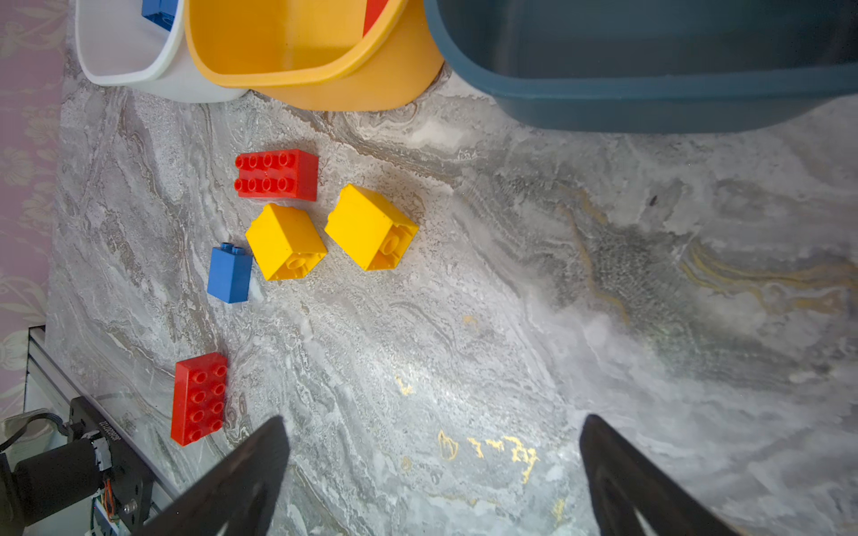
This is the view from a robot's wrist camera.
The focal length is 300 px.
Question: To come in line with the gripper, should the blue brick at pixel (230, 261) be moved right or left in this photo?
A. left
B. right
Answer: B

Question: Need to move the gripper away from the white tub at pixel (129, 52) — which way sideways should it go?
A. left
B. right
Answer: B

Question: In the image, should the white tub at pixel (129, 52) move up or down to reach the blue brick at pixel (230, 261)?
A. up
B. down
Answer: B

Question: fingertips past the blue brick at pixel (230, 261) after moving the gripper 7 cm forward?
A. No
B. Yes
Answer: A

